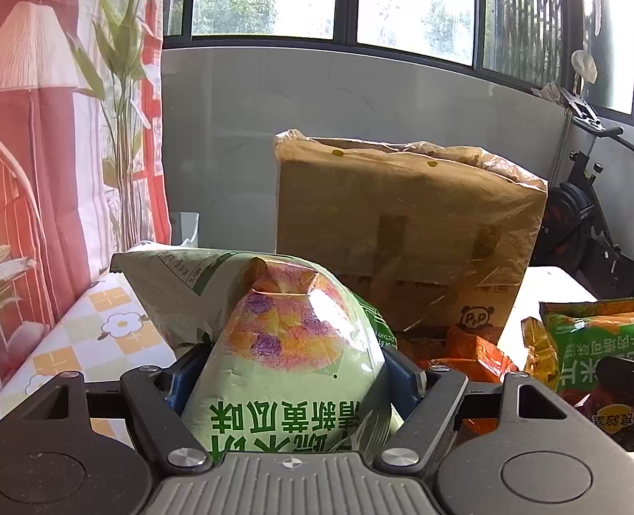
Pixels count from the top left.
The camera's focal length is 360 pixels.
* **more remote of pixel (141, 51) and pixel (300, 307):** Pixel (141, 51)
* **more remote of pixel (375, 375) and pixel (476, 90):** Pixel (476, 90)
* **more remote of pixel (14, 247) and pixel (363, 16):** Pixel (363, 16)
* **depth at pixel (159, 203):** 33.3 inches
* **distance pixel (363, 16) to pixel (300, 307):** 70.9 inches
